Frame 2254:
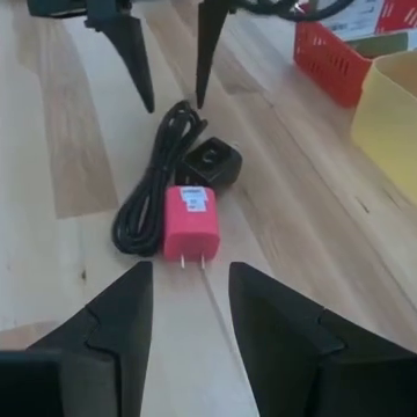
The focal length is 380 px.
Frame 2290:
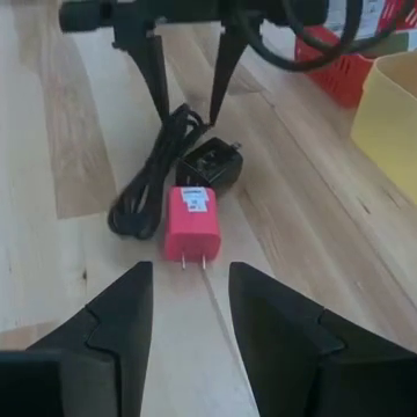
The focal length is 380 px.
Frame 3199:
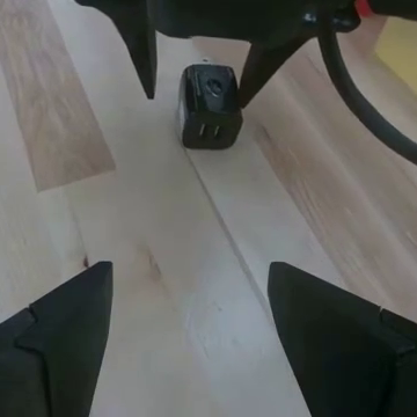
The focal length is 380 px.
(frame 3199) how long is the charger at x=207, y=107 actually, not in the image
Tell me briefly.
In real life, the charger at x=207, y=107 is about 0.049 m long.

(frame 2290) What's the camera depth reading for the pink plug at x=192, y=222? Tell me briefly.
The pink plug at x=192, y=222 appears at a camera distance of 0.230 m.

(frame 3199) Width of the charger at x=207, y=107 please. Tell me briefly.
Width-wise, the charger at x=207, y=107 comes in at 0.030 m.

